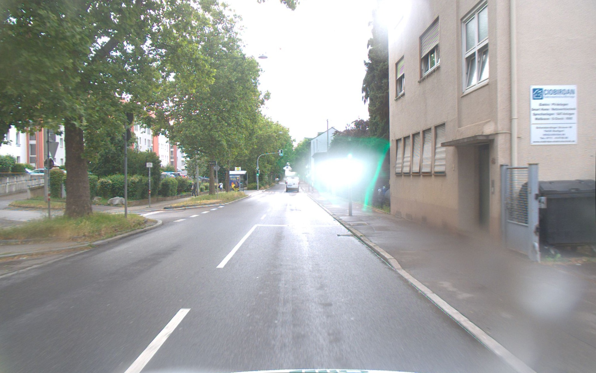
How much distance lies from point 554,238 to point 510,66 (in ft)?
11.6

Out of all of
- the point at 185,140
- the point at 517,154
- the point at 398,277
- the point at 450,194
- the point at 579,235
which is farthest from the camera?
the point at 185,140

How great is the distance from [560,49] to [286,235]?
8.32 metres

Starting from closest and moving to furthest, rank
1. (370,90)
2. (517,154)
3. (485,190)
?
(517,154) → (485,190) → (370,90)

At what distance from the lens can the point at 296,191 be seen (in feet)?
257

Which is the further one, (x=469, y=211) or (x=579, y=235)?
(x=469, y=211)

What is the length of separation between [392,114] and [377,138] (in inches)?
145

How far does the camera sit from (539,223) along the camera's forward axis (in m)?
10.1

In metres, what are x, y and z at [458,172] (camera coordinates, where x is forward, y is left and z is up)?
(13.57, -4.20, 0.29)

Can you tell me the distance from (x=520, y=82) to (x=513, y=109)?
0.59 metres

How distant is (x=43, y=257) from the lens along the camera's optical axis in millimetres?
10581

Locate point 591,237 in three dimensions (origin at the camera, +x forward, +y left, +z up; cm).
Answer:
(978, -563, -101)

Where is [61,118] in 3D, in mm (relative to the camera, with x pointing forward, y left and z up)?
(12378, 5970, 1522)

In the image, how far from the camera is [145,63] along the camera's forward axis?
20.0 meters

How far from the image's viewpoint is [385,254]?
10.6 m

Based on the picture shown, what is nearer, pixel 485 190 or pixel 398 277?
pixel 398 277

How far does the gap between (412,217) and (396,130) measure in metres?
4.37

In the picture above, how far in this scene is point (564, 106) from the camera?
10727 millimetres

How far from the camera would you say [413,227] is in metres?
16.0

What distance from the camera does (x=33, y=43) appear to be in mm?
10815

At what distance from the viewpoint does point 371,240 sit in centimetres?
1321

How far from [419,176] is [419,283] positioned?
10.1 meters

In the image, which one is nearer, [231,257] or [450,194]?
[231,257]
